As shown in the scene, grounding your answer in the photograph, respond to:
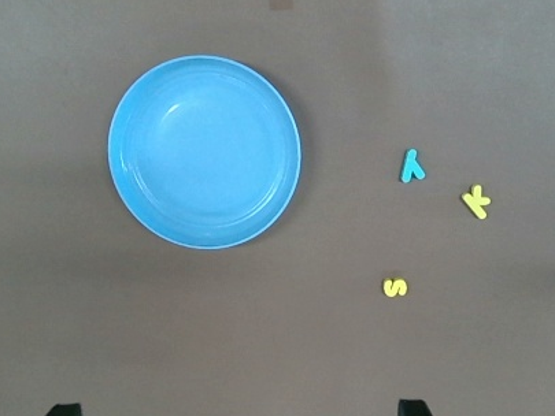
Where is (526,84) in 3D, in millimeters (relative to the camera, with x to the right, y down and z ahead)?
(251, -125, 533)

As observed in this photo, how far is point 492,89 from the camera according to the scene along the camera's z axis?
1.760 feet

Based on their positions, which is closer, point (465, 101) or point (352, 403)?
point (465, 101)

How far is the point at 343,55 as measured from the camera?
536 millimetres

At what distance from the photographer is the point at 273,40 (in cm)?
53.6

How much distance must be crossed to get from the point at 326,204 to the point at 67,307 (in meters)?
0.324

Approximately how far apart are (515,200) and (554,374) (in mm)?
214

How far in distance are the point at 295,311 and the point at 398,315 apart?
116mm

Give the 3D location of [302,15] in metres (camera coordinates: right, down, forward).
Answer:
(0.025, -0.192, 0.530)

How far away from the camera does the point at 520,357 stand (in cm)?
60.1

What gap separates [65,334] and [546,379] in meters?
0.563

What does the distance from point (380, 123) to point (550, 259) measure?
0.239 metres

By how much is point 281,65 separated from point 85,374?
0.430m

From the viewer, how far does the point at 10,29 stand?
548 mm

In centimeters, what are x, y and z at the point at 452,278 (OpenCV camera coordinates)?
(19.3, 7.8, 58.4)

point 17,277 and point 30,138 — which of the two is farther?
point 17,277

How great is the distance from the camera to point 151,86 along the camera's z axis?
1.766ft

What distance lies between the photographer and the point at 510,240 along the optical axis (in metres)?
0.571

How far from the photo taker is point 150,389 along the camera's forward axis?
63.7 centimetres

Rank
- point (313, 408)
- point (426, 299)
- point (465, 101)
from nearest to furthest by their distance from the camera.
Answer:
point (465, 101) < point (426, 299) < point (313, 408)

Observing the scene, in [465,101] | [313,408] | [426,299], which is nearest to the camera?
[465,101]

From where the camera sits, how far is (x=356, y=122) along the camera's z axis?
55.1 cm
